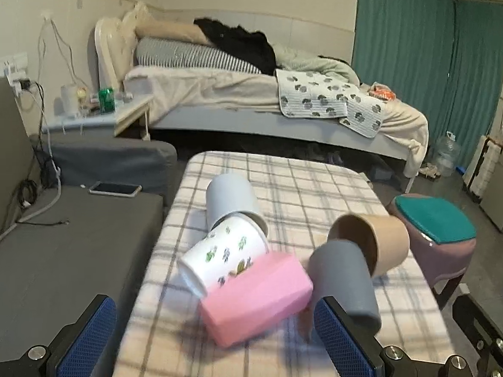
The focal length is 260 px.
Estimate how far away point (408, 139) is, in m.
1.279
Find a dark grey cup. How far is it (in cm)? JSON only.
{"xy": [346, 282], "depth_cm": 21.5}
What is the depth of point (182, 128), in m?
1.432
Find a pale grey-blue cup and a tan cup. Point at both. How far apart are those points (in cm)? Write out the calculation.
Pale grey-blue cup: at (231, 198), depth ≈ 31.0 cm
Tan cup: at (373, 243), depth ≈ 24.7 cm
Difference across the image ≈ 16.2 cm
Depth difference = 31.0 - 24.7 = 6.3 cm
Total distance = sqrt(difference across the image^2 + depth difference^2) = sqrt(16.2^2 + 6.3^2) = 17.4 cm
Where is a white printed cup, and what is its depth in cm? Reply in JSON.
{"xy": [224, 254], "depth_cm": 25.4}
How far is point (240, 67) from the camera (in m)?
1.331
